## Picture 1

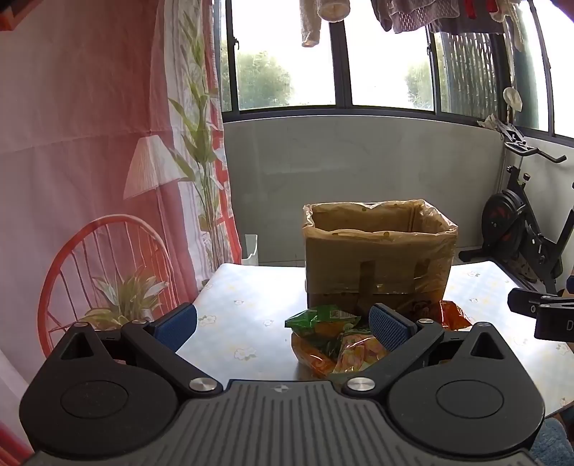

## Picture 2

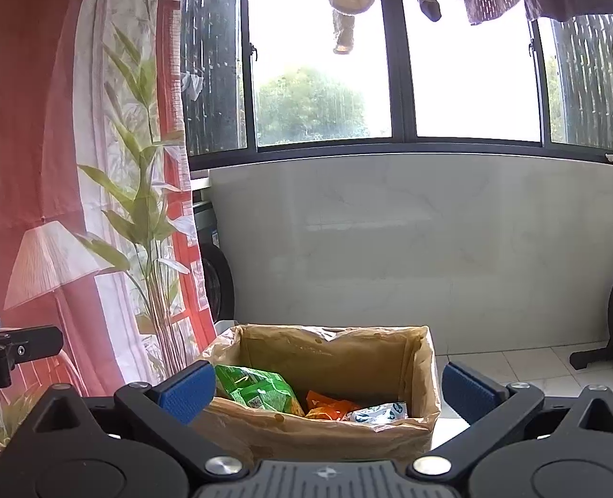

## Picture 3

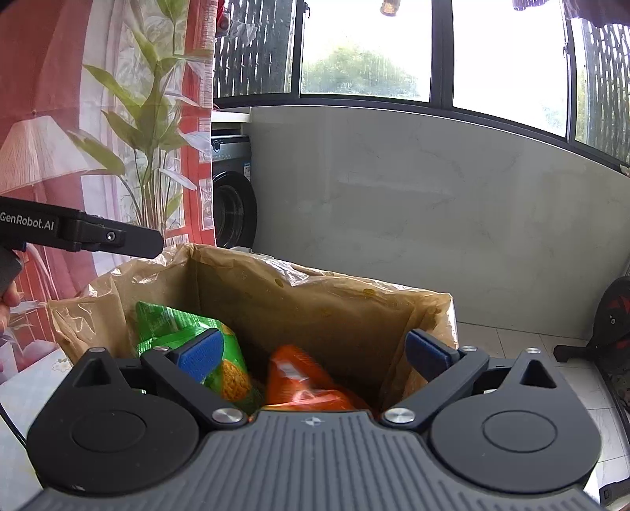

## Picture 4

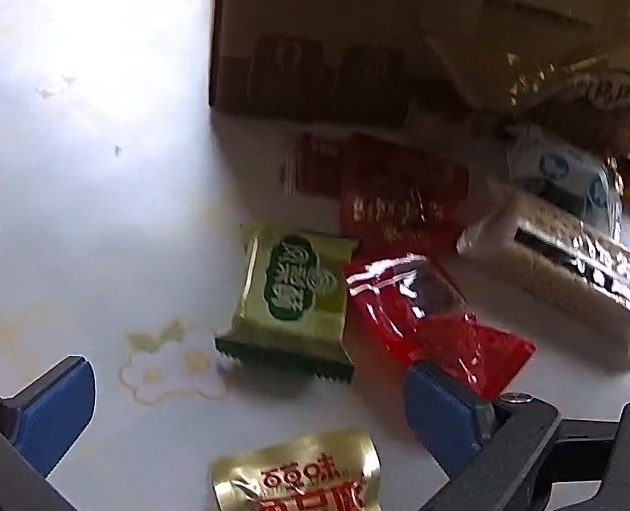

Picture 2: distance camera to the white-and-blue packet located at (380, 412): 0.394 m
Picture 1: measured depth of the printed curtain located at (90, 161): 0.343 m
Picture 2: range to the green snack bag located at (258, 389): 0.424 m
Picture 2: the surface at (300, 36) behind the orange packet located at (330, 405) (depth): 1.074 m
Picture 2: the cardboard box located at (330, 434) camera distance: 0.306 m
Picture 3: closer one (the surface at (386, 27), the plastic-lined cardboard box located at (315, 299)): the plastic-lined cardboard box located at (315, 299)
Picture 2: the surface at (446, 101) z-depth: 1.491 m
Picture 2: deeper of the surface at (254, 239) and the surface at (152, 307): the surface at (254, 239)
